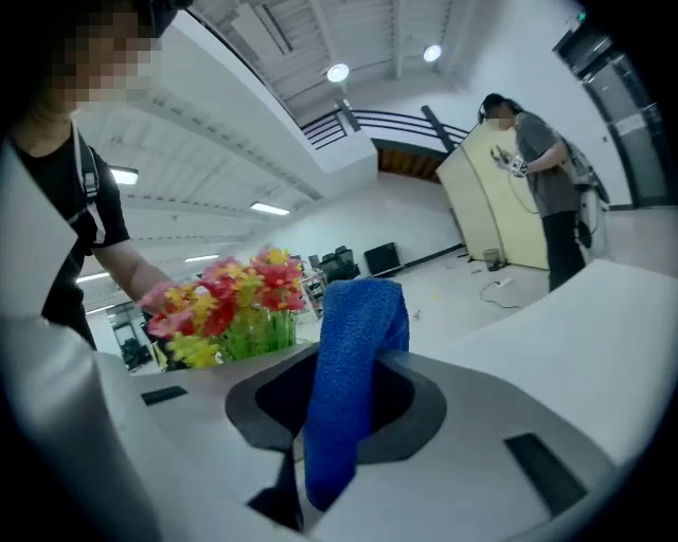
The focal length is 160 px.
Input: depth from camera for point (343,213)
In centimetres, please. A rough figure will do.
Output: It's about 423 cm away.
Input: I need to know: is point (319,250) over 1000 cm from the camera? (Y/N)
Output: N
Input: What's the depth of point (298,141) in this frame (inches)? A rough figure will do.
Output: The depth is 68 in.
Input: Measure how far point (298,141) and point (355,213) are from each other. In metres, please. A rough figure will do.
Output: Close to 2.62 m.
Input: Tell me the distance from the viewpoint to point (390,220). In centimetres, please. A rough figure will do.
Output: I'd say 401 cm.
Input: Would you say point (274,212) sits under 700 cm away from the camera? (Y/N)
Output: Y
